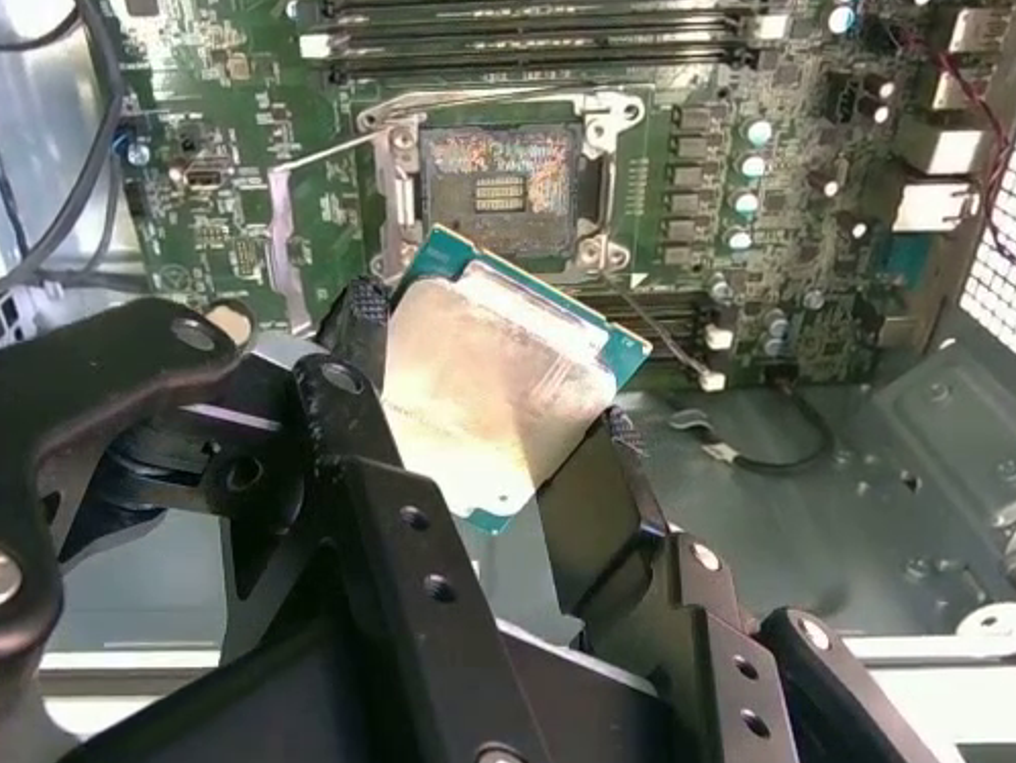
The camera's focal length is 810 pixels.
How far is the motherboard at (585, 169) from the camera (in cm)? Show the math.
Physical span ≈ 30.1 cm
Endpoints: (125, 169), (974, 169)
Span in pixels = 974 - 125 = 849 px
Depth = focal length × physical span / span in pixels = 810 × 30.1 / 849 = 28.7 cm
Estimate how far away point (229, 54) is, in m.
0.281
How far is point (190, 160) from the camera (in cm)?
30.1
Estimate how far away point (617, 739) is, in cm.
8.1
